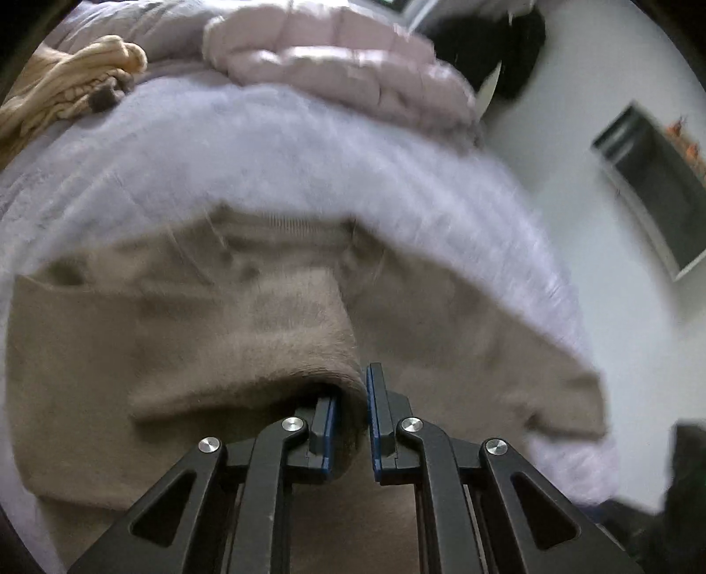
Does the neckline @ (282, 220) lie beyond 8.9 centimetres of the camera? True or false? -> True.
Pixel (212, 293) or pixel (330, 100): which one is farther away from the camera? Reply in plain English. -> That would be pixel (330, 100).
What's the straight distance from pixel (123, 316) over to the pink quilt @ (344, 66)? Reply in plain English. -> Around 48.4 centimetres.
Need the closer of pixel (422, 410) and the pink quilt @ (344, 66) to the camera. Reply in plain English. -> Pixel (422, 410) is nearer.
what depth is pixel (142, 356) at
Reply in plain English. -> Roughly 12.0 centimetres from the viewpoint.
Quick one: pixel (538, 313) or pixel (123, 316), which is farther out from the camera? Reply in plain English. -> That's pixel (538, 313).
